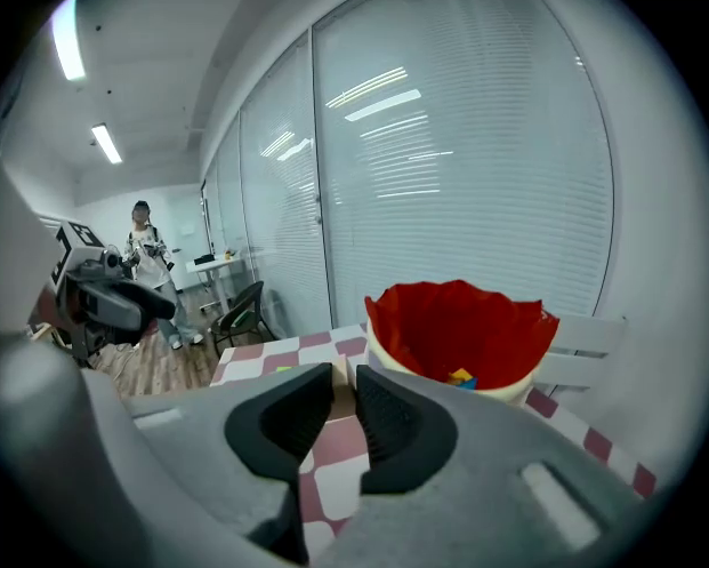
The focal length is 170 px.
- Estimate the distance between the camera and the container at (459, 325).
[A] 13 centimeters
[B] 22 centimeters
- [B]
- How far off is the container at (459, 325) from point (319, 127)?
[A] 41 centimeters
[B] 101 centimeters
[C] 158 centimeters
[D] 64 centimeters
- [B]
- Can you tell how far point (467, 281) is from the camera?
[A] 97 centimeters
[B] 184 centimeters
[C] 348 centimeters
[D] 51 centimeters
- [D]
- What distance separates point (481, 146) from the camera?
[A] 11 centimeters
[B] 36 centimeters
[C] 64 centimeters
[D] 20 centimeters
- [B]
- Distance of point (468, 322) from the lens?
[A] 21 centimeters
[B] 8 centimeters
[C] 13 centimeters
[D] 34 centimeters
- [A]
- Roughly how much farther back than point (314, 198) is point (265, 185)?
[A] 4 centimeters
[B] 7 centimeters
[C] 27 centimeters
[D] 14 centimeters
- [C]
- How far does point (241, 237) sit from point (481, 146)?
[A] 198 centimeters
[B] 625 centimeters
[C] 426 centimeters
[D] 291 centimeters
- [A]
